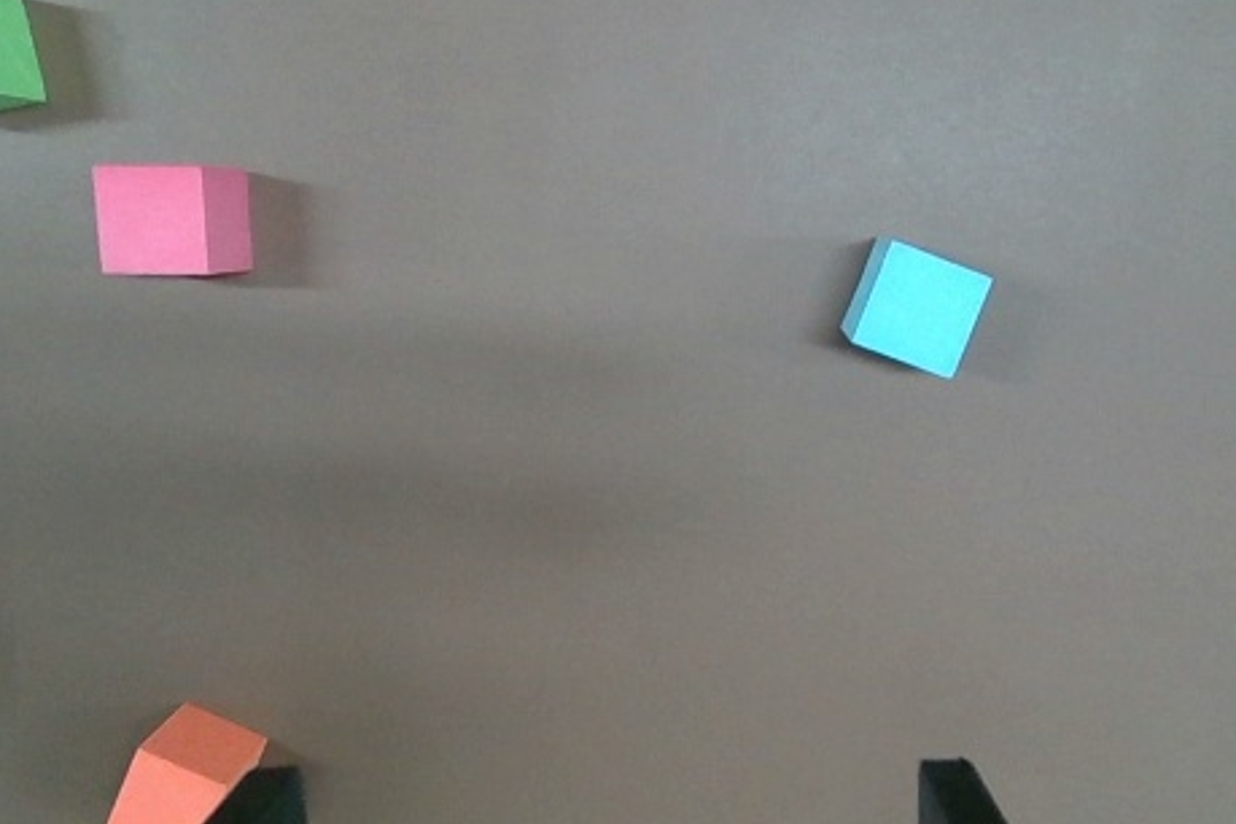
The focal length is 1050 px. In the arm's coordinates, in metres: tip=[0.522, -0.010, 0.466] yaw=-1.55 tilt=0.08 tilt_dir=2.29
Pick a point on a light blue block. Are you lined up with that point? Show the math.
Light blue block: pixel (914, 308)
Going straight down, the gripper lands at: (706, 366)
Gap right in the picture ≈ 0.114 m
Gap up in the picture ≈ 0.039 m
Picture right, in the arm's axes = (cos(yaw), sin(yaw)) = (cos(-1.55), sin(-1.55)) = (0.021, -1.000)
Picture up, in the arm's axes = (-sin(yaw), cos(yaw)) = (1.000, 0.021)
Move = gap right × picture right + gap up × picture up = 0.114 × (0.021, -1.000) + 0.039 × (1.000, 0.021) = (0.041, -0.113) m
Goal = tip + move = (0.522, -0.010) + (0.041, -0.113) = (0.563, -0.123) m
Distance to move = √(0.041² + (-0.113)²) = 0.120 m
Lined up (within 0.02 m)? 0.120 ≥ 0.02, so no
